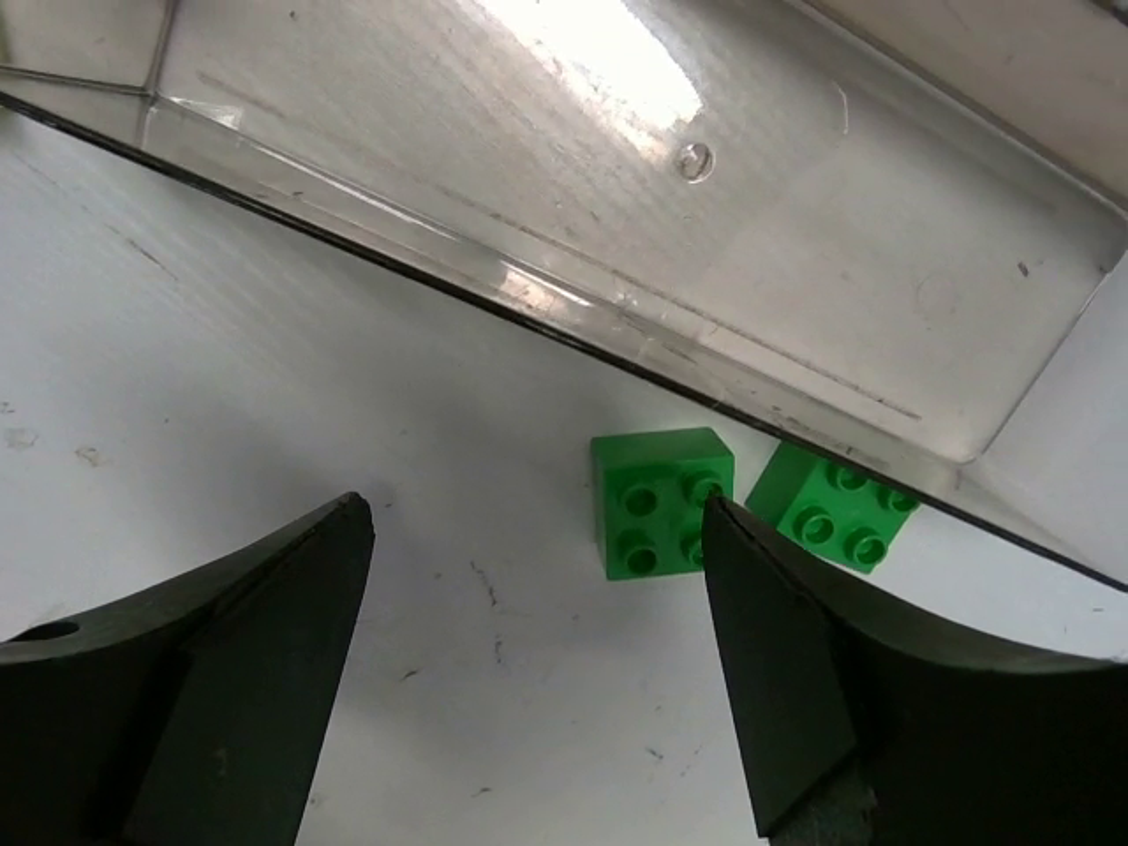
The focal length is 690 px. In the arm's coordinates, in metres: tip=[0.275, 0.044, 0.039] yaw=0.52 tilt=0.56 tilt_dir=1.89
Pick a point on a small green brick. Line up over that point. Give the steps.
Small green brick: at (656, 476)
Spot straight below the gripper: (525, 459)
Error right in the picture ≈ 0.030 m
Error up in the picture ≈ 0.001 m
Picture right, in the arm's axes = (cos(yaw), sin(yaw)) = (cos(0.52), sin(0.52)) = (0.868, 0.497)
Picture up, in the arm's axes = (-sin(yaw), cos(yaw)) = (-0.497, 0.868)
Move = error right * picture right + error up * picture up = 0.030 * (0.868, 0.497) + 0.001 * (-0.497, 0.868) = (0.026, 0.016) m
Target = tip + move = (0.275, 0.044) + (0.026, 0.016) = (0.301, 0.060) m
Distance to move = sqrt(0.026^2 + 0.016^2) = 0.031 m
Lined up already (within 0.02 m)? 0.031 >= 0.02, so no
